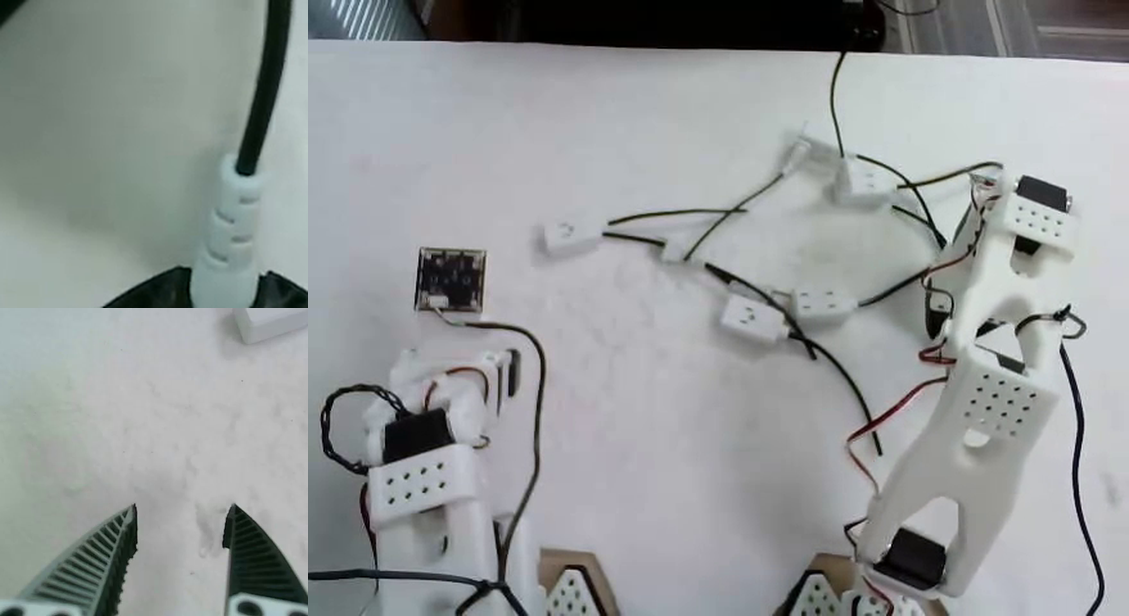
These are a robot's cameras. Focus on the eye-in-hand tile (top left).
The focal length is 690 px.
> Am I right that pixel column 239, row 84 is closer to the camera than pixel column 139, row 238, or not?
Yes.
> Am I right that pixel column 2, row 305 is closer to the camera than pixel column 282, row 199, or not?
No.
> If I'm looking through this camera, how far away is pixel column 173, row 20? Answer in millimeters. Leave out the unit.
107
> Find the depth of pixel column 247, row 254. Answer in millimeters. Leave out the unit.
120
